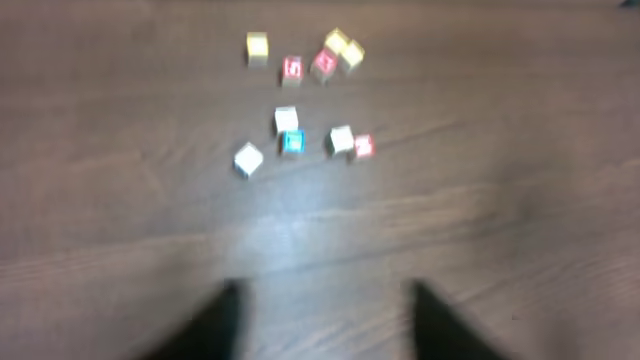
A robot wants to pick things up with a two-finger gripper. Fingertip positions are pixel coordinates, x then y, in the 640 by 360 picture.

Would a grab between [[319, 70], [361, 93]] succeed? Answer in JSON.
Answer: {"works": false, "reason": "finger_hits_object"}

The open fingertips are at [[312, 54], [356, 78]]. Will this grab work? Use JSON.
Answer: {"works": true}

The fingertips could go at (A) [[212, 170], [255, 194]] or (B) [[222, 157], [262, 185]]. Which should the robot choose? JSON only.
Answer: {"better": "B", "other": "misses"}

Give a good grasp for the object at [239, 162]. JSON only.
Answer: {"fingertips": [[234, 153], [260, 176]]}

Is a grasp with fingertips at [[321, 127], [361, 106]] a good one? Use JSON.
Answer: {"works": false, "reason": "misses"}

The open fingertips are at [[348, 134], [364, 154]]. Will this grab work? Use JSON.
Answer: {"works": false, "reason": "finger_hits_object"}

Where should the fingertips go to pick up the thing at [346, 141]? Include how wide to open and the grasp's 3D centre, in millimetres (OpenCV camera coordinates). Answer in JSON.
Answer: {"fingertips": [[321, 147], [373, 157]], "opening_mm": 87, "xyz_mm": [41, -45, 513]}

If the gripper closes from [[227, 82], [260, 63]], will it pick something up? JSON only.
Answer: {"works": false, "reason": "finger_hits_object"}

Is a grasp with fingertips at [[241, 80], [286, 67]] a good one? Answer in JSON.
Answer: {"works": false, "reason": "misses"}

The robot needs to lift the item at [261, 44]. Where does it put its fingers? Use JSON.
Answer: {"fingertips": [[240, 55], [272, 56]]}

